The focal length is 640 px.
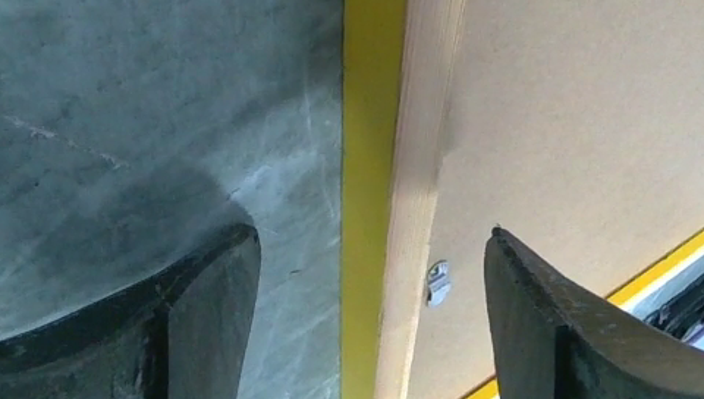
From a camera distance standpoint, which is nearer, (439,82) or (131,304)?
(131,304)

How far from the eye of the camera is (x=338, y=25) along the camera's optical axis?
0.421 feet

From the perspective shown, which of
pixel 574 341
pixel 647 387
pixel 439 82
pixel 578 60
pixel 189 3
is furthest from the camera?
pixel 578 60

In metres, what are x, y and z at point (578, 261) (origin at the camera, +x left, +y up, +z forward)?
(-0.098, -0.027, 0.270)

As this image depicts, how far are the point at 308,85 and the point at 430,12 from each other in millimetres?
33

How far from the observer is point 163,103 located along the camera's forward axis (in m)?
0.117

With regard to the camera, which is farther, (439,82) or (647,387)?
(439,82)

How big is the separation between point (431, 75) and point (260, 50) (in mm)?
34

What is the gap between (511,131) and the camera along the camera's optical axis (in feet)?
0.575

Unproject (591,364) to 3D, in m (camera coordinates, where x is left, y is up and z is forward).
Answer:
(-0.027, -0.019, 0.071)

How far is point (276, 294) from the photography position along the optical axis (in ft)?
0.579

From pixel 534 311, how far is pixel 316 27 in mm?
69

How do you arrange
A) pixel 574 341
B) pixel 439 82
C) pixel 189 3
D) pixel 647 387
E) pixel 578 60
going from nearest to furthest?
pixel 647 387
pixel 574 341
pixel 189 3
pixel 439 82
pixel 578 60

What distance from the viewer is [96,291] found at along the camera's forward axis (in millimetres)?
138

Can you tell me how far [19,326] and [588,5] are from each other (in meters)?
0.151

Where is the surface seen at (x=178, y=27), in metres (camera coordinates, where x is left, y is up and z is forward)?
(0.030, 0.030, 0.109)

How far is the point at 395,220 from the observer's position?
15.3cm

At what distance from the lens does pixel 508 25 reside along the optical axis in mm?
146

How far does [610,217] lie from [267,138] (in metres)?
0.178

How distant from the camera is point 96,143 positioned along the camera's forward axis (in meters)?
0.115

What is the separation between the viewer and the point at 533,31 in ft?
0.499

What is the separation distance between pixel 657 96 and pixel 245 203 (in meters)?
0.154

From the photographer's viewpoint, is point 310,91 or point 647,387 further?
point 310,91
